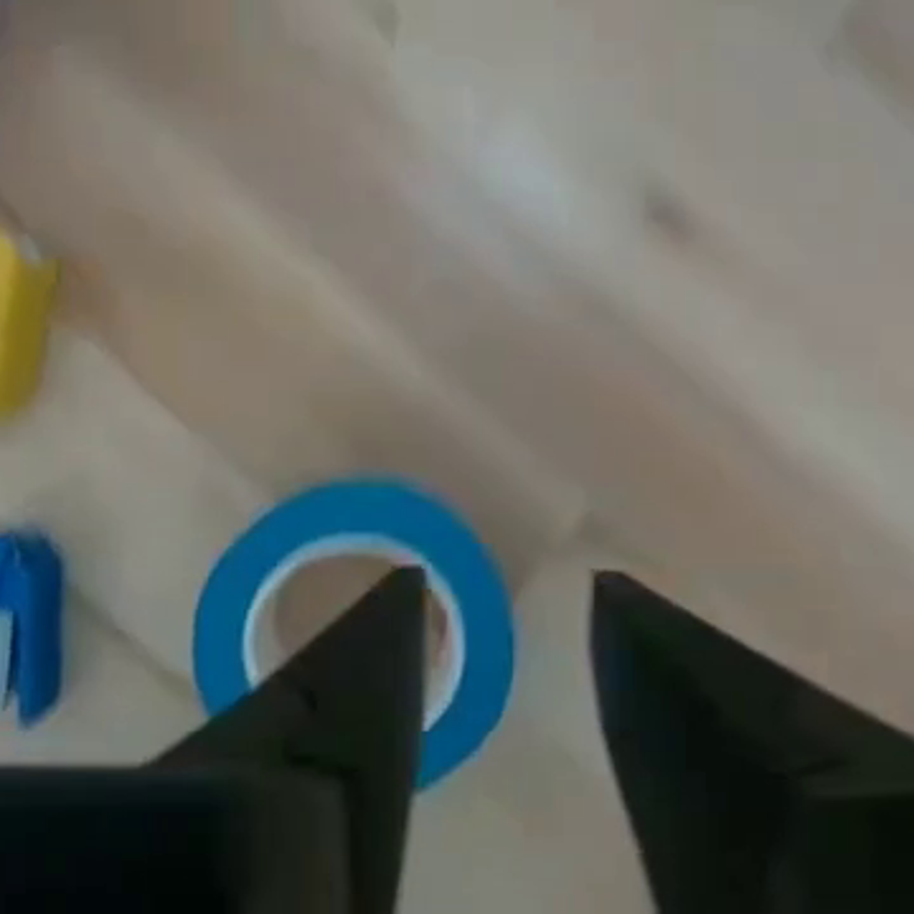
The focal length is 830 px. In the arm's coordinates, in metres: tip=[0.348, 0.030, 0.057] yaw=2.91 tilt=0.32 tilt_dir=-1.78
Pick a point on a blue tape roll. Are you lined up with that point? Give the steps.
Blue tape roll: at (470, 590)
Going straight down, the gripper lands at: (492, 553)
Error right in the picture ≈ -0.004 m
Error up in the picture ≈ -0.007 m
Picture right, in the arm's axes = (cos(yaw), sin(yaw)) = (cos(2.91), sin(2.91)) = (-0.973, 0.230)
Picture up, in the arm's axes = (-sin(yaw), cos(yaw)) = (-0.230, -0.973)
Move = error right × picture right + error up × picture up = -0.004 × (-0.973, 0.230) + (-0.007) × (-0.230, -0.973) = (0.006, 0.006) m
Goal = tip + move = (0.348, 0.030) + (0.006, 0.006) = (0.354, 0.036) m
Distance to move = √(0.006² + 0.006²) = 0.008 m
Lined up (within 0.02 m)? 0.008 < 0.02, so yes
